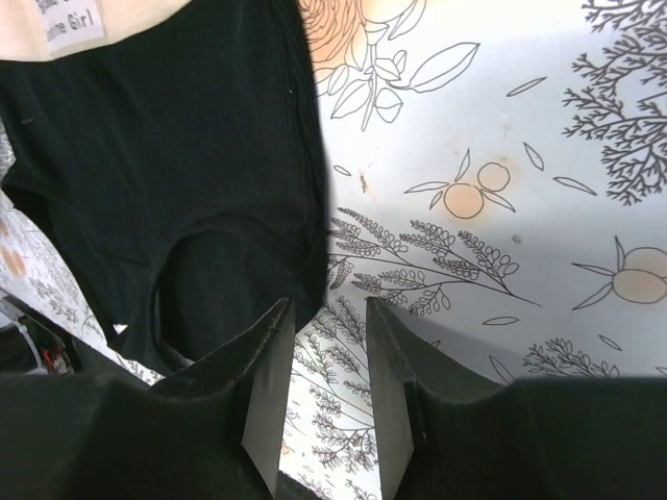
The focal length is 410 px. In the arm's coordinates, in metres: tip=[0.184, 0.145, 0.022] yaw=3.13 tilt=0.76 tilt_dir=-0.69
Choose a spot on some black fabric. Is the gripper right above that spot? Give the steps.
Black fabric: pixel (168, 169)
Spot straight below the gripper: (349, 293)
Gap right in the picture ~ -0.102 m
Gap up in the picture ~ 0.036 m
Picture right, in the arm's axes = (cos(yaw), sin(yaw)) = (cos(3.13), sin(3.13)) = (-1.000, 0.012)
Picture up, in the arm's axes = (-sin(yaw), cos(yaw)) = (-0.012, -1.000)
Move = gap right * picture right + gap up * picture up = -0.102 * (-1.000, 0.012) + 0.036 * (-0.012, -1.000) = (0.102, -0.037) m
Target = tip + move = (0.184, 0.145) + (0.102, -0.037) = (0.286, 0.108) m
Distance to move = sqrt(0.102**2 + (-0.037)**2) = 0.109 m
Lined up (within 0.02 m)? 0.109 >= 0.02, so no
